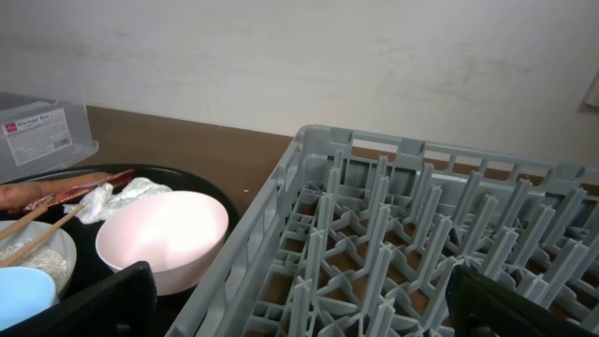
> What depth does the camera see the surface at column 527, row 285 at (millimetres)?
In camera coordinates, the surface at column 527, row 285 has a depth of 216 mm.
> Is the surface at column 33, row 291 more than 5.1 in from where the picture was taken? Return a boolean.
True
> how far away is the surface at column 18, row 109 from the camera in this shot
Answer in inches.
From the viewpoint of this photo, the surface at column 18, row 109 is 15.4 in away.
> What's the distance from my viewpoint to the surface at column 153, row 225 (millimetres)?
Measured from the camera, the surface at column 153, row 225 is 336 mm away.
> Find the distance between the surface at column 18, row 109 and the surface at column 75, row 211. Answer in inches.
Measured point to point, the surface at column 18, row 109 and the surface at column 75, row 211 are 6.9 in apart.
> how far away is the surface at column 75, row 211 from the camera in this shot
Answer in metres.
The distance between the lens and the surface at column 75, row 211 is 0.340 m.
